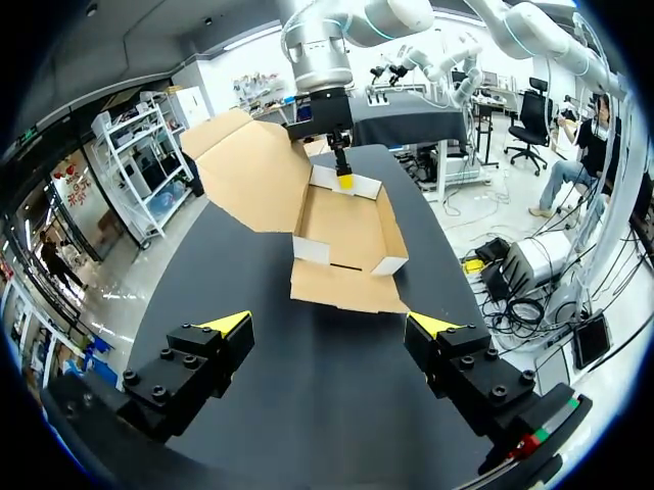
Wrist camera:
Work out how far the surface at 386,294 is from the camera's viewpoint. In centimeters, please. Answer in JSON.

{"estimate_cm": 25.7}

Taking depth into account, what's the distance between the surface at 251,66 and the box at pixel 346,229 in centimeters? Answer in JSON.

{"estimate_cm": 516.4}

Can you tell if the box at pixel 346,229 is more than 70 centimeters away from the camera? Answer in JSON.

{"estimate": false}

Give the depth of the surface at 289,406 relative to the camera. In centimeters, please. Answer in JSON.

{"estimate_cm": 20.7}

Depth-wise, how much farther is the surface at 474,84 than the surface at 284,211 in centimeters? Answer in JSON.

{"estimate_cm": 78.6}

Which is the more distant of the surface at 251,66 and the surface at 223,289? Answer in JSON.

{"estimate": "surface at 251,66"}

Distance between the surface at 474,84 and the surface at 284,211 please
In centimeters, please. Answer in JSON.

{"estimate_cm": 181.8}

